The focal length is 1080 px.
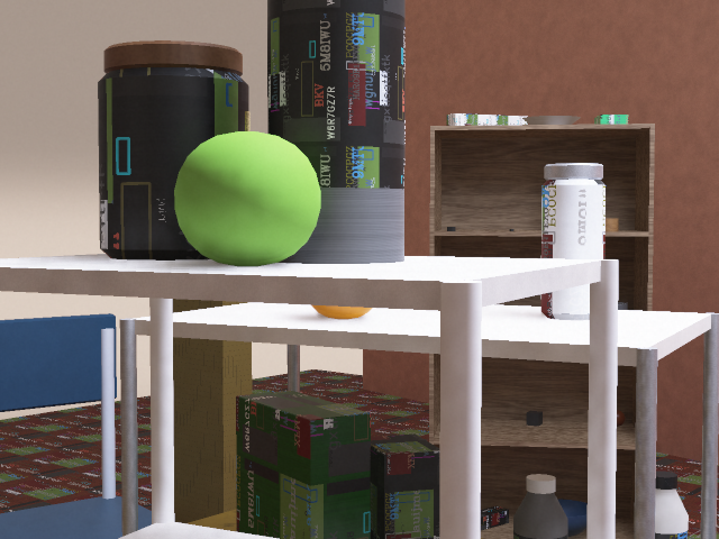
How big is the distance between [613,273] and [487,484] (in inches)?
92.53

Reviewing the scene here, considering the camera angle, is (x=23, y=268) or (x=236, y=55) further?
(x=236, y=55)

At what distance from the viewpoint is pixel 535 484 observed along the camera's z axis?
109.9cm

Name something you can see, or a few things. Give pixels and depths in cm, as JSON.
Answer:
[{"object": "bottle", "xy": [670, 509], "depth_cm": 114.8}, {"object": "jar", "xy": [157, 137], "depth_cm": 60.2}]

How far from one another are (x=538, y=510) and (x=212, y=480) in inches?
46.46

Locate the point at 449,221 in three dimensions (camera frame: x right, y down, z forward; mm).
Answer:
(240, -127, 2862)

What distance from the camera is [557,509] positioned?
1.099m

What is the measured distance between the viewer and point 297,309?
113.3cm

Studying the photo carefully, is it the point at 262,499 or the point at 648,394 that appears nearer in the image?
the point at 648,394

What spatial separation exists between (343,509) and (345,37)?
0.583 meters

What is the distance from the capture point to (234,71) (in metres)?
0.630

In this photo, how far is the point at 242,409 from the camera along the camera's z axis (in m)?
1.126

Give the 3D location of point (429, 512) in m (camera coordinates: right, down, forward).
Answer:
(0.073, 0.252, 1.119)

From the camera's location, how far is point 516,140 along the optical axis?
282.8 centimetres

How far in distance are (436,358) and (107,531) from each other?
98.1cm

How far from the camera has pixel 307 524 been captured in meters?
1.015

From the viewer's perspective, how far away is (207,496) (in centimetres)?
217.2

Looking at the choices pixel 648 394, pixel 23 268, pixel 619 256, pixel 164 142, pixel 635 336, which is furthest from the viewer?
pixel 619 256
